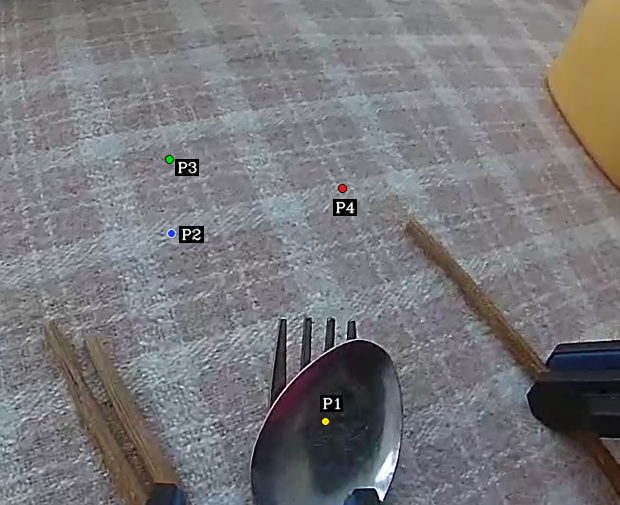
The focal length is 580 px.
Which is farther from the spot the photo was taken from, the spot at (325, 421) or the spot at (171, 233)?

The farther one is the spot at (171, 233).

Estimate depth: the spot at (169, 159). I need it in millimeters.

183 millimetres.

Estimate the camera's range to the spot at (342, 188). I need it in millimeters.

The camera is 195 millimetres from the spot at (342, 188).

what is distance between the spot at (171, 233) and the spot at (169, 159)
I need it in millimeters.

Straight line: 30 millimetres.

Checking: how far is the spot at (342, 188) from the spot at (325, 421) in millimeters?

Estimated: 89 millimetres.

